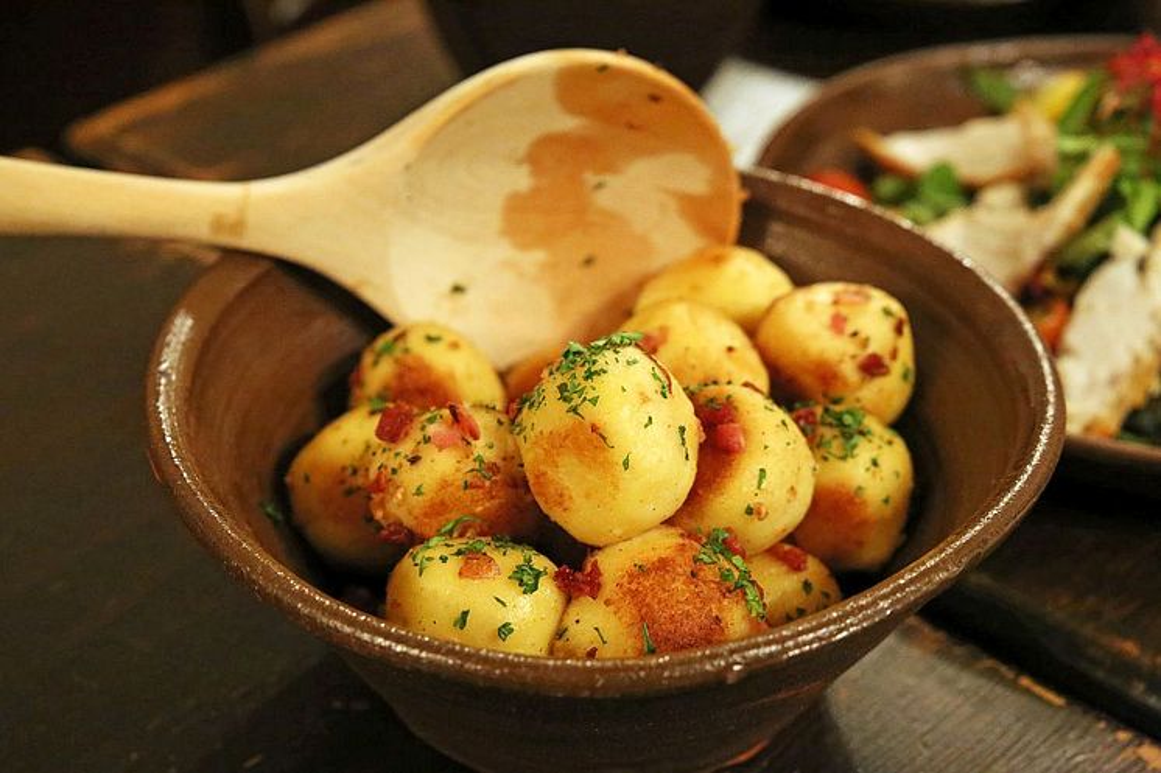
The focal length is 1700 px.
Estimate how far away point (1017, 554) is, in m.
0.467
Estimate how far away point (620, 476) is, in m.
0.355
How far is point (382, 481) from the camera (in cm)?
38.5
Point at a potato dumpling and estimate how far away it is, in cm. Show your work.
Position in the image: (660, 598)
Edge pixels: (562, 618), (752, 579)
Span in pixels = √((752 - 562)² + (618 - 579)²) = 194 px
Real span ≈ 4.0 cm
Distance from the camera = focal length · real span / span in pixels = 1700 · 4.0 / 194 = 35.1 cm
